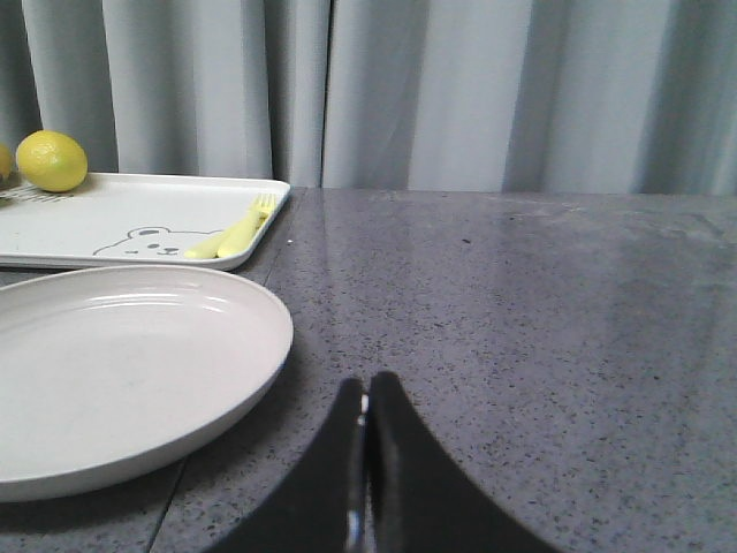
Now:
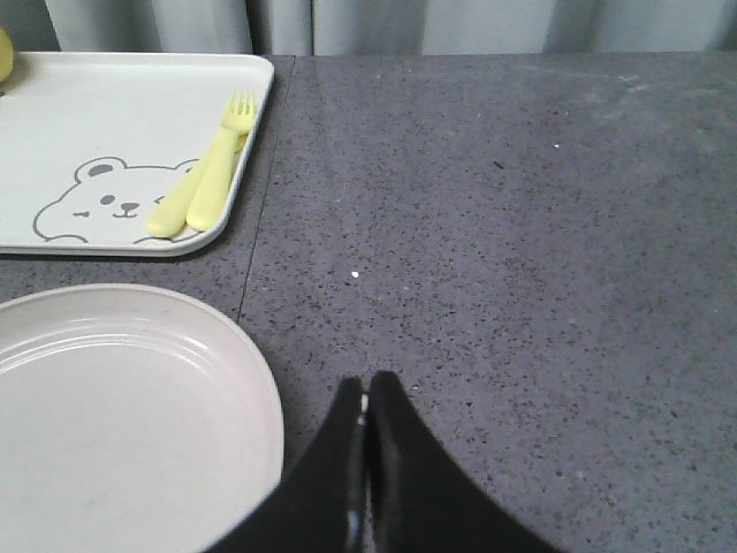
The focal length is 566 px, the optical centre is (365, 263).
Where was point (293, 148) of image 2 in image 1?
[303, 228]
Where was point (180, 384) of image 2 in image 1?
[207, 333]
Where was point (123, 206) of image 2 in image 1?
[166, 249]
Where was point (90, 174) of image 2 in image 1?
[140, 234]
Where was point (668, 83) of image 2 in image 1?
[601, 208]
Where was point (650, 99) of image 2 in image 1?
[586, 215]
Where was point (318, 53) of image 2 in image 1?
[325, 186]
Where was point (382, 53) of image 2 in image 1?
[375, 189]
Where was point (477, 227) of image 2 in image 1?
[449, 269]
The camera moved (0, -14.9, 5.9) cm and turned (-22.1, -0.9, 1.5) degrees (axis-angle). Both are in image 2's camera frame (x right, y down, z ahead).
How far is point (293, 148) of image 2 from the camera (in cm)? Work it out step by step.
In image 1: (303, 228)
Lens distortion: small
With the camera's turn undone = (303, 228) rotated by (22.1, 0.9, -1.5) degrees = (302, -7)
Shift in y = -7 − 148 = -155 px
Pixels from centre = -7 − 263 = -270 px
Depth = (focal length × move down − pixels from centre × move ahead) / shift = (566 × (-14.9) − (-270) × 5.9) / (-155) = (-8433.4 − (-1593)) / (-155) = -6840.4 / (-155) = 44.1 cm
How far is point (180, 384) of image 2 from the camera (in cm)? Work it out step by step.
In image 1: (207, 333)
Lens distortion: small
With the camera's turn undone = (207, 333) rotated by (22.1, 0.9, -1.5) degrees = (212, 115)
Shift in y = 115 − 384 = -269 px
Pixels from centre = 115 − 263 = -148 px
Depth = (focal length × move down − pixels from centre × move ahead) / shift = (566 × (-14.9) − (-148) × 5.9) / (-269) = (-8433.4 − (-873.2)) / (-269) = -7560.2 / (-269) = 28.1 cm
